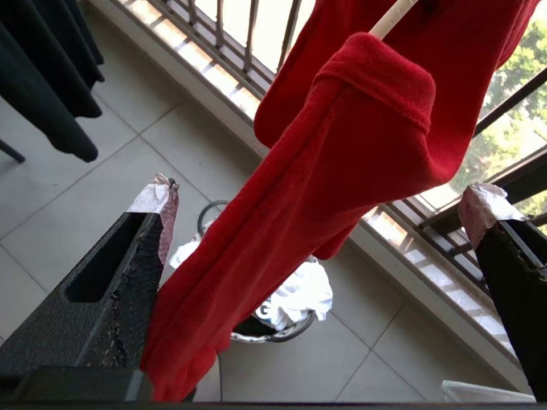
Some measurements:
Q1. Could you check if the point at 462,349 is closer to the camera than 2 feet? (Y/N)
A1. N

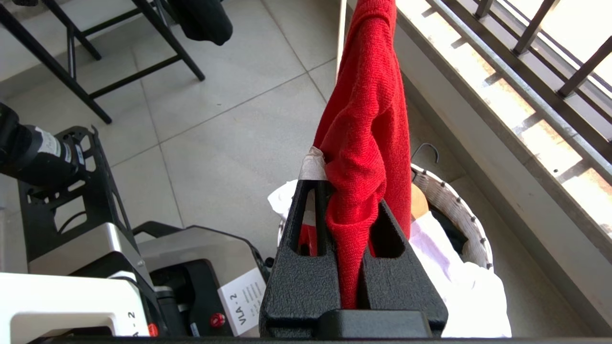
Q2. Could you check if the point at 499,178 is closer to the camera than 1 foot? (Y/N)
A2. N

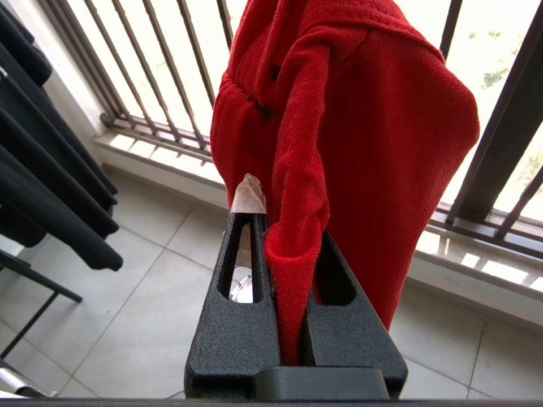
Q3. Could you check if the point at 95,18 is closer to the camera than 7.6 feet? (Y/N)
A3. Y

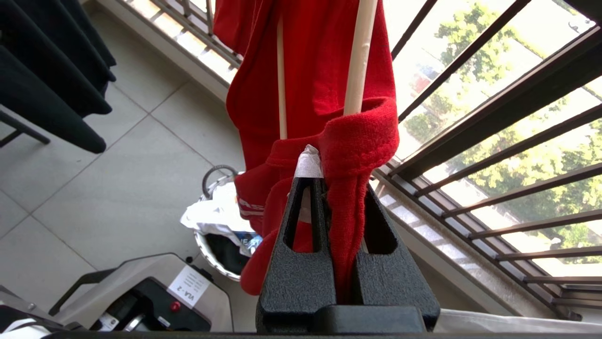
Q4. Could you check if the point at 195,301 is closer to the camera than 1 foot? (Y/N)
A4. N

